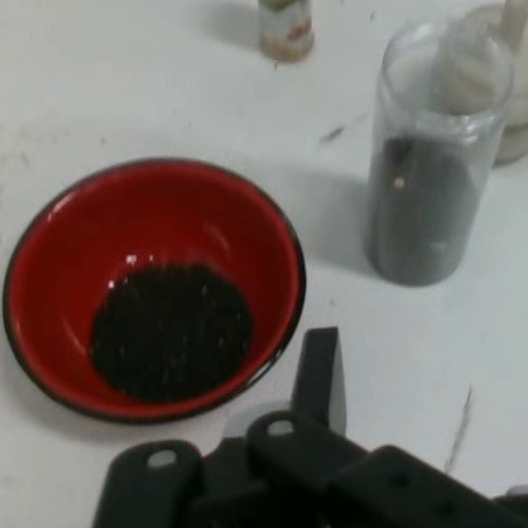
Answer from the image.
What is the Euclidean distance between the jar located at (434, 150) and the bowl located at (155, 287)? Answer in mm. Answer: 206 mm or so.
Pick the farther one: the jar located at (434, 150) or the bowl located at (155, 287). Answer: That's the bowl.
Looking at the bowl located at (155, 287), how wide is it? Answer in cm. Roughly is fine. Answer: Best guess: 15 cm.
